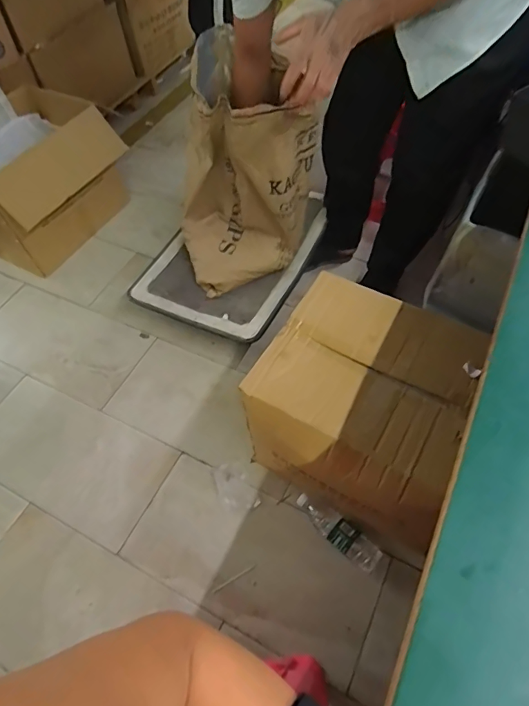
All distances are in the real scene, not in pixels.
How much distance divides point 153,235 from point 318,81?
1143mm

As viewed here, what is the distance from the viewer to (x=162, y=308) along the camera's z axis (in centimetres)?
140.1

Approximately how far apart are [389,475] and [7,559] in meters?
0.986

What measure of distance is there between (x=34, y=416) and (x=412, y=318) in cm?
112.8

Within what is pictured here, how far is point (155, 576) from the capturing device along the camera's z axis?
3.545ft

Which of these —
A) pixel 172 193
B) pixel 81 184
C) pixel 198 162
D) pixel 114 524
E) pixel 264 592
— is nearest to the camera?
pixel 264 592

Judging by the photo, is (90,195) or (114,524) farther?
(90,195)

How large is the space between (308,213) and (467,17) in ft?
2.435

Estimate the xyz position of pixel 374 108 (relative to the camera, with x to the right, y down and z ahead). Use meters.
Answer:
(0.302, -0.670, 1.227)

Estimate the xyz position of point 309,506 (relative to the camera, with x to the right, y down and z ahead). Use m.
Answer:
(0.111, 0.381, 1.114)

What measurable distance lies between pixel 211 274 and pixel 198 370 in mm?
307

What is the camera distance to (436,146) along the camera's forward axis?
3.573 ft

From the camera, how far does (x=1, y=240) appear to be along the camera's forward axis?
154.3 centimetres

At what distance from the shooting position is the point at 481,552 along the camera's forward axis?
390mm

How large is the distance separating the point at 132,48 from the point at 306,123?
1909mm

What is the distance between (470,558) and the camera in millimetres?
388

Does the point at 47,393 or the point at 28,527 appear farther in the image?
the point at 47,393

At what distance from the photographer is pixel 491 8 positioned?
851mm

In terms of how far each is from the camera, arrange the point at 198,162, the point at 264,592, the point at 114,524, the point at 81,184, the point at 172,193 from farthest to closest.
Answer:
the point at 172,193 > the point at 81,184 > the point at 198,162 > the point at 114,524 > the point at 264,592

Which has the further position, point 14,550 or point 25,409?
point 25,409

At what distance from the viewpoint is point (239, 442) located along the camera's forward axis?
1266 millimetres

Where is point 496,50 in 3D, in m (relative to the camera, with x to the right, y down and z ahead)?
(0.476, -0.621, 0.919)

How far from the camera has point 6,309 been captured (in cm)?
163.2
